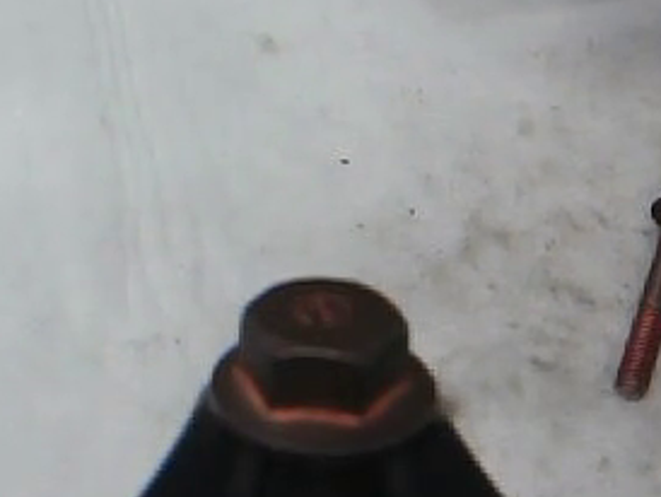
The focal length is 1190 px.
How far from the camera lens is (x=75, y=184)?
1.235 feet

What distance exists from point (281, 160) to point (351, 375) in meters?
0.296

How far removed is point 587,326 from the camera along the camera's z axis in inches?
14.92

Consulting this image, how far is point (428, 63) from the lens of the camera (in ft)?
1.378

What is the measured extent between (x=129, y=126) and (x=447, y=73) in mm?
114

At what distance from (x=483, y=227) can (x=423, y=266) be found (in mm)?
26

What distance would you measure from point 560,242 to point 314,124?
0.090 meters

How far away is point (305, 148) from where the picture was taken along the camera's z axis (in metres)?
0.395

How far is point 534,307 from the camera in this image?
37.9cm

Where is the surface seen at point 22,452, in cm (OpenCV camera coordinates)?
(-8.5, 5.6, 33.4)

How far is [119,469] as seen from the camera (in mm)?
336

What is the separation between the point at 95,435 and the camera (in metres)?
0.339

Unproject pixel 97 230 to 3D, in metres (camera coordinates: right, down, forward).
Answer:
(-0.073, -0.006, 0.370)

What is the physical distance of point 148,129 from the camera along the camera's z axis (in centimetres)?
39.0

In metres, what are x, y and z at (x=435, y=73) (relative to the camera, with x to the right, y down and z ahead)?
(0.037, -0.062, 0.419)

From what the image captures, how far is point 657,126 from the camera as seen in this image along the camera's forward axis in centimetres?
42.1

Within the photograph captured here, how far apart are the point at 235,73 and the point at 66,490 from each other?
15.2 centimetres

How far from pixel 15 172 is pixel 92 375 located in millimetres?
74
